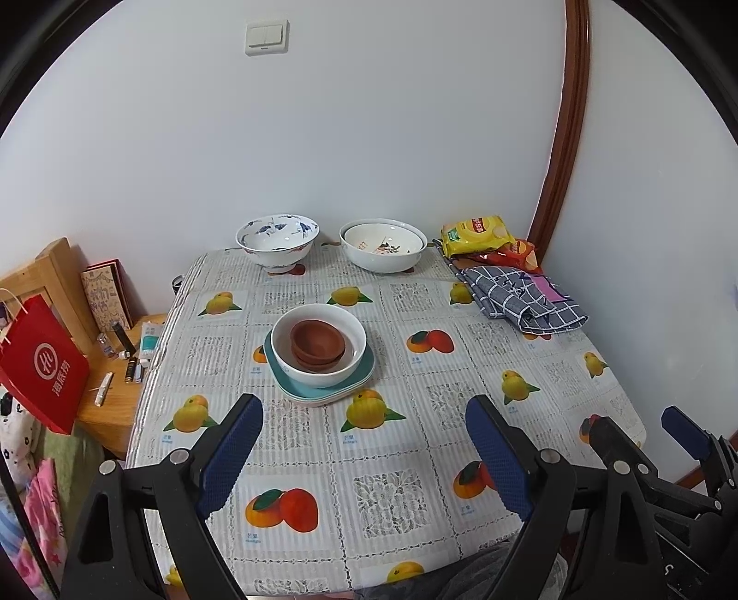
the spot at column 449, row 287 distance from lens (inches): 23.0
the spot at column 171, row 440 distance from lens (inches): 11.2
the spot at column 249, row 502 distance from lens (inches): 9.9
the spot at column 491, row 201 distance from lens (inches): 27.4
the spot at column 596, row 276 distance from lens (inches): 22.6
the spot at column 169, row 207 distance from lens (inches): 21.1
